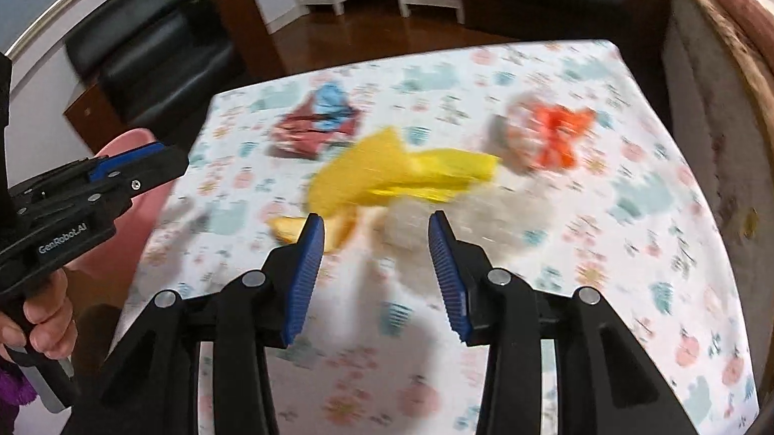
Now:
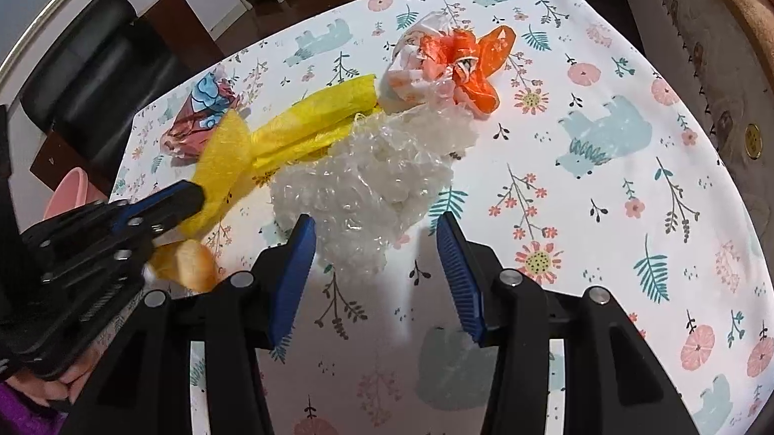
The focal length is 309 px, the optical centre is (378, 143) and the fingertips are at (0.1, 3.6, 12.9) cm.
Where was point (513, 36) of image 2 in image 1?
[592, 116]
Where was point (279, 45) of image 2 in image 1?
[388, 71]
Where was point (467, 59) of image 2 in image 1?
[564, 128]
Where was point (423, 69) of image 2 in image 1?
[535, 130]
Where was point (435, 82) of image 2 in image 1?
[543, 142]
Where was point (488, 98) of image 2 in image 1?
[570, 158]
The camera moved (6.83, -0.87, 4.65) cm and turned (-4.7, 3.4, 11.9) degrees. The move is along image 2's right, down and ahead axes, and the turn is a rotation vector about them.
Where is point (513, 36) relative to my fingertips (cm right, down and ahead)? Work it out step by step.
Match in image 1: (592, 116)
Lens distortion: too large to triangulate
Depth ≈ 15.4 cm
Right of the camera ≈ 7.5 cm
Down from the camera ≈ -6.0 cm
Offset = (right, down, depth) - fingertips = (7.5, -6.0, 15.4) - (0.1, 3.6, 12.9) = (7.4, -9.6, 2.5) cm
Between the fingers? no
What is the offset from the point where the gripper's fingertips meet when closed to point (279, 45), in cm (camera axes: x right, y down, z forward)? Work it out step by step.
Match in image 1: (388, 71)
Lens distortion: too large to triangulate
Depth ≈ 27.7 cm
Right of the camera ≈ -9.5 cm
Down from the camera ≈ -9.5 cm
Offset = (right, down, depth) - fingertips = (-9.5, -9.5, 27.7) - (0.1, 3.6, 12.9) = (-9.6, -13.1, 14.8) cm
Between the fingers? no
